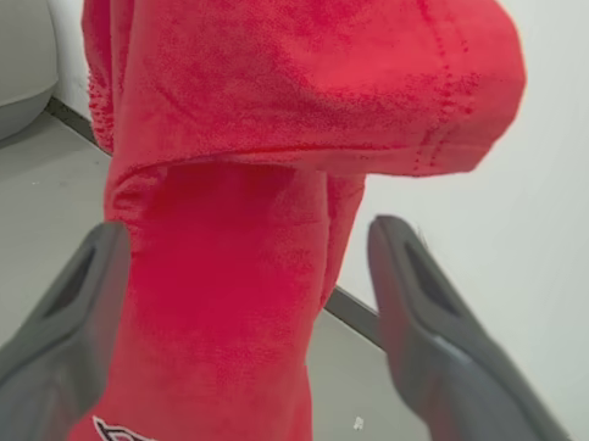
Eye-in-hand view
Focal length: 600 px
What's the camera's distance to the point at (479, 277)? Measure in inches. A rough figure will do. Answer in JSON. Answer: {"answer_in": 24}
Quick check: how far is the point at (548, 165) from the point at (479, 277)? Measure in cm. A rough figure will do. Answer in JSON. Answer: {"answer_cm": 14}
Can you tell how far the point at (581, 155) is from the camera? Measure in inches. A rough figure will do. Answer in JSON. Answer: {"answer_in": 20}
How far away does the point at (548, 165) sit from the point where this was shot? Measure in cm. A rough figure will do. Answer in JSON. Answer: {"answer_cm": 54}
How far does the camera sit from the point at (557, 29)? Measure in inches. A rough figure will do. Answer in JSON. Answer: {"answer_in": 20}
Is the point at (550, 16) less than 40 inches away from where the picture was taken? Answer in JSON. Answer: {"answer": true}
